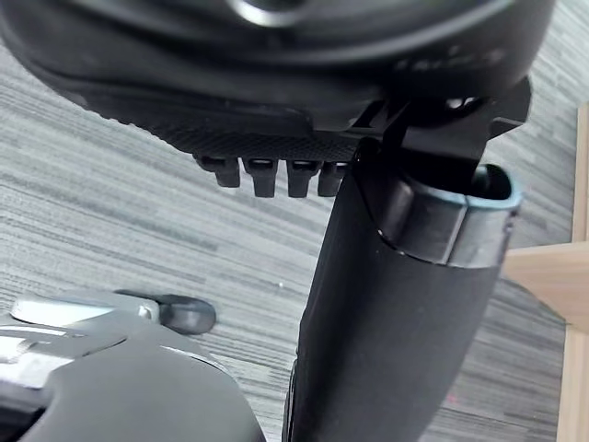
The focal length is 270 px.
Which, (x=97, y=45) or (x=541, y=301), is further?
(x=541, y=301)

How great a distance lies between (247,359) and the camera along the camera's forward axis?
0.525 m

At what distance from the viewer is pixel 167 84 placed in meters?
0.045

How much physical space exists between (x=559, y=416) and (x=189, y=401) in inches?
40.67

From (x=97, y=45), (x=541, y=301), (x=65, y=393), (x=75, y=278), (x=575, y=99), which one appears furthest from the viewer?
(x=575, y=99)

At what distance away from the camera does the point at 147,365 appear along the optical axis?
20.2cm

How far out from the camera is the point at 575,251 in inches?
21.27

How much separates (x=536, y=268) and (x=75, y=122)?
1005mm

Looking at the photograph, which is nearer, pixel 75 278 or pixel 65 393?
pixel 65 393

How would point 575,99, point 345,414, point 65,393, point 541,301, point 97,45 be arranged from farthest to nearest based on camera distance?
point 575,99 > point 541,301 > point 65,393 > point 345,414 > point 97,45

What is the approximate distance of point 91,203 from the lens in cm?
47.9

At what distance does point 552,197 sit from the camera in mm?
828

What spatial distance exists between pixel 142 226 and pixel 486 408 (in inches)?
34.56

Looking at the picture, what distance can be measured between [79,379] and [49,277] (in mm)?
393

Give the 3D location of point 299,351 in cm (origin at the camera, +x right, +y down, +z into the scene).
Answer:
(-0.2, 3.0, 7.1)

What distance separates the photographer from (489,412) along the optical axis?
0.678 metres

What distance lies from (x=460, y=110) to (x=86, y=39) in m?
0.058

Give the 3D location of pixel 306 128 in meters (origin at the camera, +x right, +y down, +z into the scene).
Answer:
(0.000, -0.024, 0.062)

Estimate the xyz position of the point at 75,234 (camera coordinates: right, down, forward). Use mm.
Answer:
(-391, -2, 469)

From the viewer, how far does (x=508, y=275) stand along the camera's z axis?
0.750 m

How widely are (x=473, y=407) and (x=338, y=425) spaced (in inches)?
32.00

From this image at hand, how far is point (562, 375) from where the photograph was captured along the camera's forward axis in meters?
0.765

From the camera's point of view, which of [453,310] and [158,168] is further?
[158,168]
